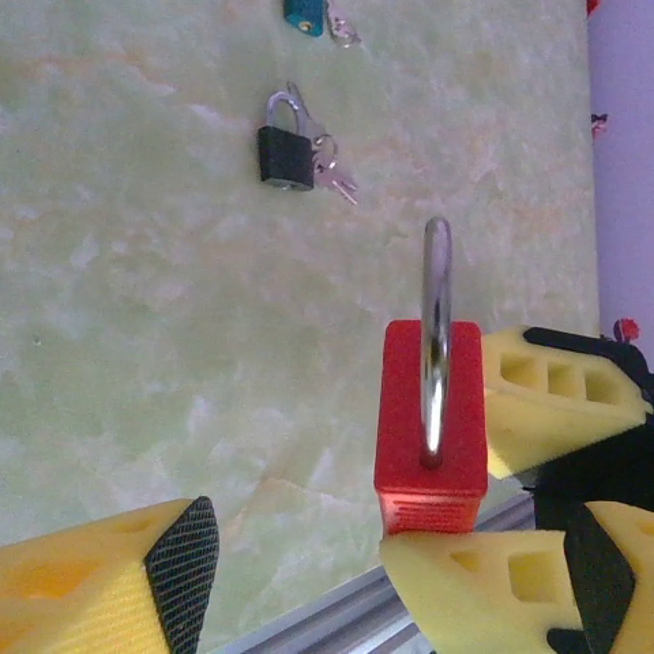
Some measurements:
(1) From the gripper, is the metal rail at (334, 615) toward the left or right edge of the image?
Solution: Left
(2) On the screen, to get to the key at (327, 175), which vertical direction does the metal rail at (334, 615) need to take?
Solution: Up
(3) Sideways direction to move the gripper toward the key at (327, 175)?
Solution: Left
